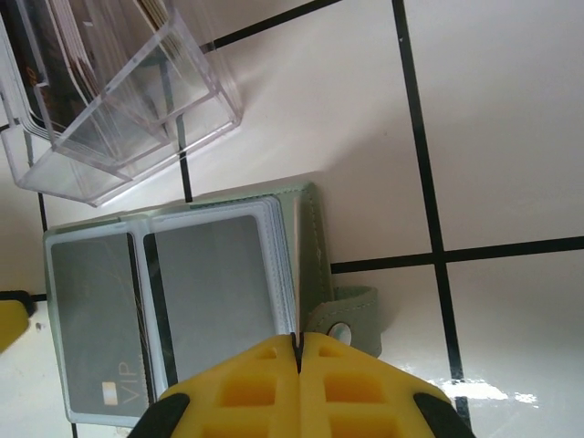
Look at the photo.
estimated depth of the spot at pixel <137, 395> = 16.6 cm.
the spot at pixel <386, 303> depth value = 13.1 cm.
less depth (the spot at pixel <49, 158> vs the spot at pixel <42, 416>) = The spot at pixel <49, 158>.
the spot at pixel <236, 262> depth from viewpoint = 14.6 cm.
